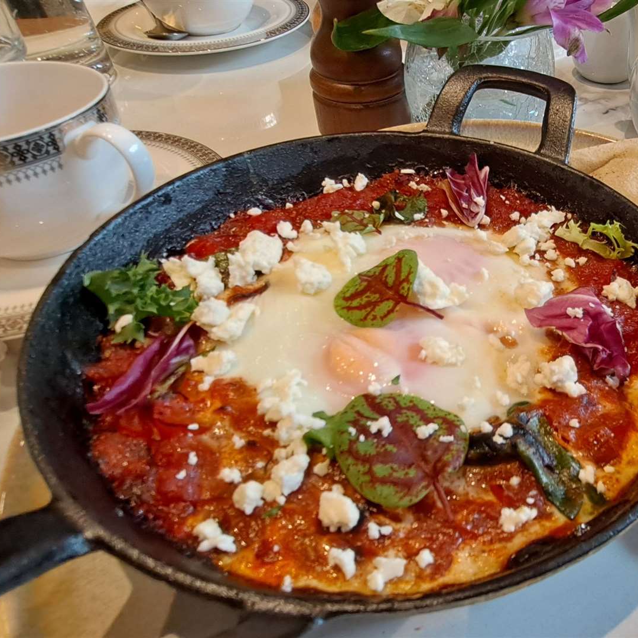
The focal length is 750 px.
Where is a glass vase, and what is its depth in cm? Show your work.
Pixel: (479, 53)
Edge pixels: (406, 84), (553, 68)
Apparent size = sqrt((553 - 406)**2 + (84 - 68)**2) = 148 px
Physical size ~ 7.6 cm
Depth = focal length * physical size / apparent size = 750 * 7.6 / 148 = 38.5 cm
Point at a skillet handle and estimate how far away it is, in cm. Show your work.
Pixel: (509, 81)
Edge pixels: (438, 94), (574, 115)
Apparent size = sqrt((574 - 438)**2 + (115 - 94)**2) = 138 px
Physical size ~ 5.7 cm
Depth = focal length * physical size / apparent size = 750 * 5.7 / 138 = 31.0 cm
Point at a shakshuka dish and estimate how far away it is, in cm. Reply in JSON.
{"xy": [380, 383], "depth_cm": 24.9}
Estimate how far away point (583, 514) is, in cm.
22.2
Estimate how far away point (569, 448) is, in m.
0.24
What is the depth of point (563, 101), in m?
0.30
